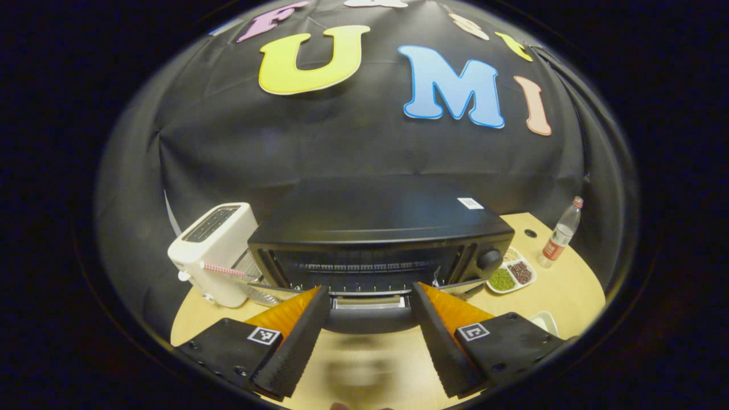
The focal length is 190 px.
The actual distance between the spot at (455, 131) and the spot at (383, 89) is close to 23.5 cm.
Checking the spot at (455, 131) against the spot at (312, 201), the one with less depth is the spot at (312, 201).
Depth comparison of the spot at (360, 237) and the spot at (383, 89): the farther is the spot at (383, 89).
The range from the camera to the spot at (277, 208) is 25.7 cm.
